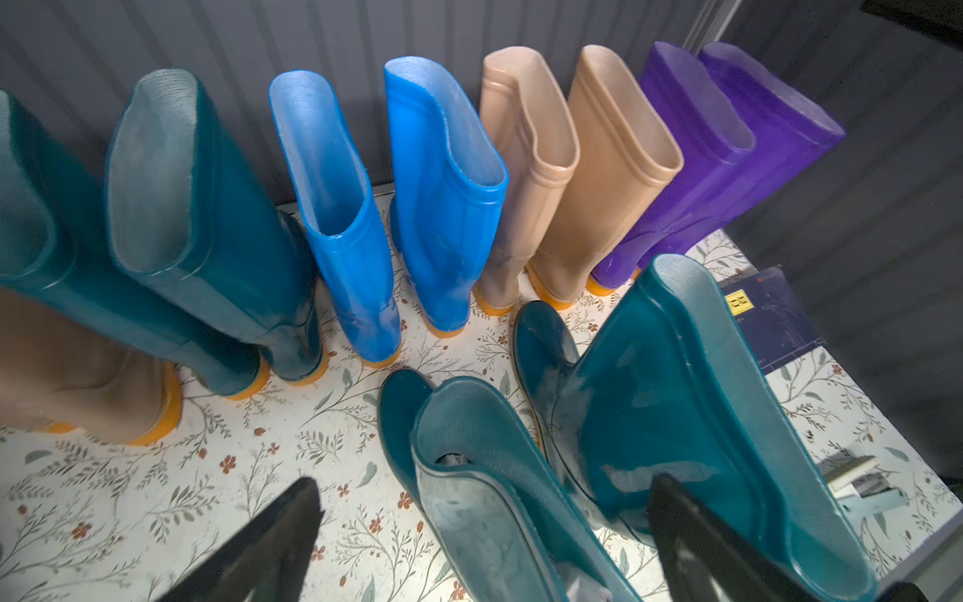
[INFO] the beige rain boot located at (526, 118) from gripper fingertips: 0.260 meters
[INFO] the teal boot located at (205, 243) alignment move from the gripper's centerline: 0.158 meters left / 0.028 meters up
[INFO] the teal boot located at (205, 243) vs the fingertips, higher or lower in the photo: higher
